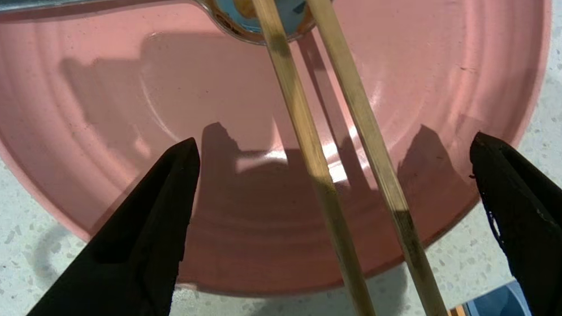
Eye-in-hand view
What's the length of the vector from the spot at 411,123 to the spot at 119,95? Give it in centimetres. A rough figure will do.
About 11 cm.
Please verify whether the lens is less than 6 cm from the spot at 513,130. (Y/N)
N.
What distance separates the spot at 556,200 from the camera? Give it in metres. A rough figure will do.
About 0.08 m.
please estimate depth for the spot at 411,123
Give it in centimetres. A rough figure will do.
About 15 cm.
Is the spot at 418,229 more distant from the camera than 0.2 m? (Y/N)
N.
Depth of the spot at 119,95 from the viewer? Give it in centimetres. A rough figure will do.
About 14 cm.
